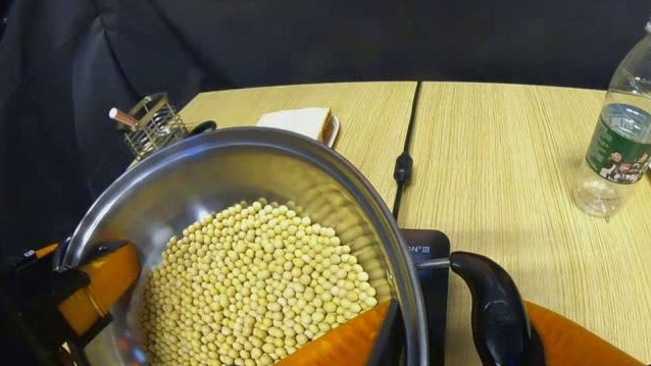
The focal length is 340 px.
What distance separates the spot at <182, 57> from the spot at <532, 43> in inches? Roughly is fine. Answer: 23 in
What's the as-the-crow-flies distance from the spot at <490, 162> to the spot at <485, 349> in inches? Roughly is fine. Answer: 10 in
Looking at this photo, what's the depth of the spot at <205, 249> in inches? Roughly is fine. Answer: 9 in
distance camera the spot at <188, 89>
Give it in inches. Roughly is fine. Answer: 23 in
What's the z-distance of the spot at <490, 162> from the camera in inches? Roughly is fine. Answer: 12 in
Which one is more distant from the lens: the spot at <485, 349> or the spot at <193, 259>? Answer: the spot at <193, 259>
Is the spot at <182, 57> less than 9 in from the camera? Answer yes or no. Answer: no
